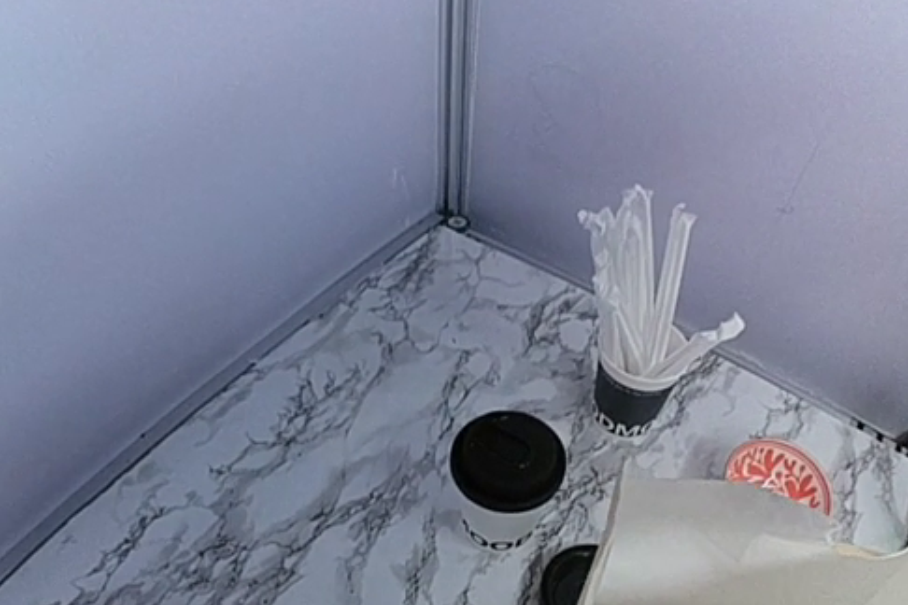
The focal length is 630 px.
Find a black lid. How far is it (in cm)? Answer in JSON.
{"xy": [505, 456], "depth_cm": 46.5}
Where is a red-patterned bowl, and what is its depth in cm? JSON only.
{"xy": [774, 465], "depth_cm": 55.8}
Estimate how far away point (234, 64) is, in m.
0.522
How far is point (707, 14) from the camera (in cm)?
55.1
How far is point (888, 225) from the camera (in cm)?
55.5
